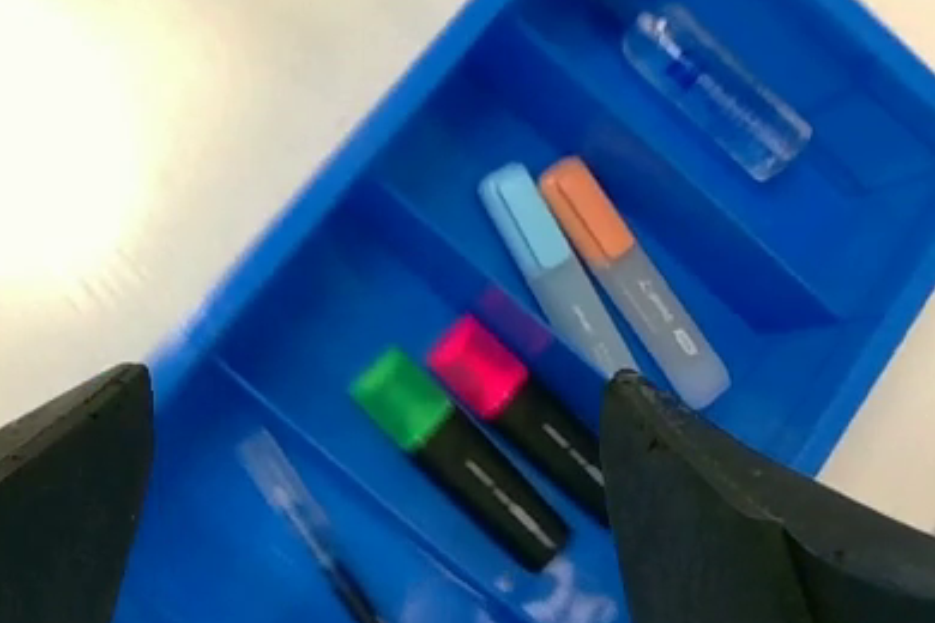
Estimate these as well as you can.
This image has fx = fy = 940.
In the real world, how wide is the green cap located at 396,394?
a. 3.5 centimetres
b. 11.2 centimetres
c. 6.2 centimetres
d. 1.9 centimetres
a. 3.5 centimetres
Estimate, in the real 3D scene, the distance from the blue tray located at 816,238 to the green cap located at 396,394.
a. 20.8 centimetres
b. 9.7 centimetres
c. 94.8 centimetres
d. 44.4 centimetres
a. 20.8 centimetres
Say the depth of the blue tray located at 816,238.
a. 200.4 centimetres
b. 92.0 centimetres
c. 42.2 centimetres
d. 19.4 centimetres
c. 42.2 centimetres
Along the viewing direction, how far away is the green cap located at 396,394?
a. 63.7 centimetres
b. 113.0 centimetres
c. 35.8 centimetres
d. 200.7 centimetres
c. 35.8 centimetres
